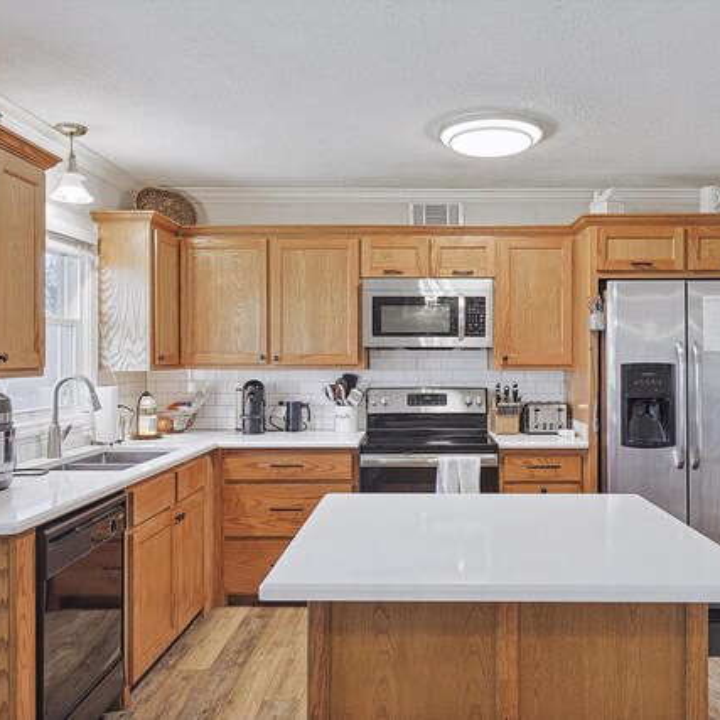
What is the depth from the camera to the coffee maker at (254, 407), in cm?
410.9
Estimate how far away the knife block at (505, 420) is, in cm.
407.4
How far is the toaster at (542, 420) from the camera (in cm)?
407.0
